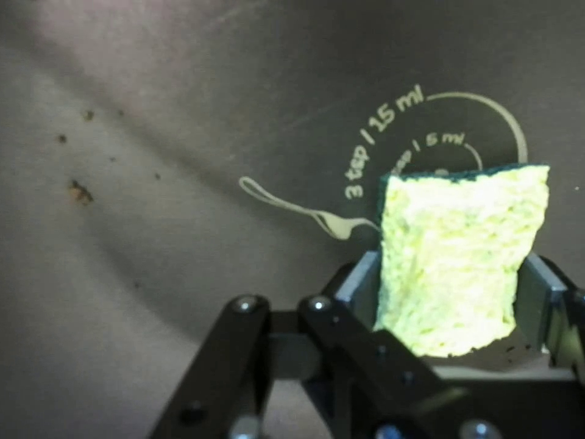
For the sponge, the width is 47 mm.
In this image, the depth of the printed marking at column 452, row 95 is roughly 132 mm.
